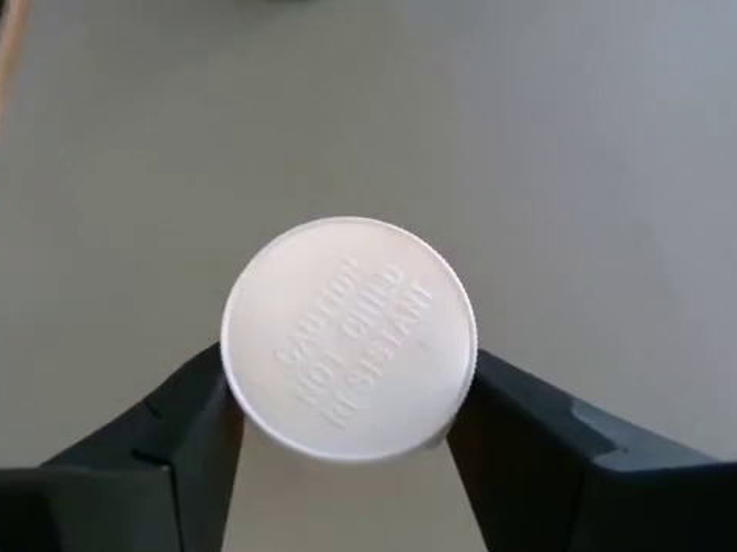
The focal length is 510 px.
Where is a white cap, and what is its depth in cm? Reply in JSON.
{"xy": [350, 328], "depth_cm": 8.8}
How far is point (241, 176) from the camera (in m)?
0.192
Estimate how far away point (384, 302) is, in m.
0.090
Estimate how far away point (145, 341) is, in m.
0.175
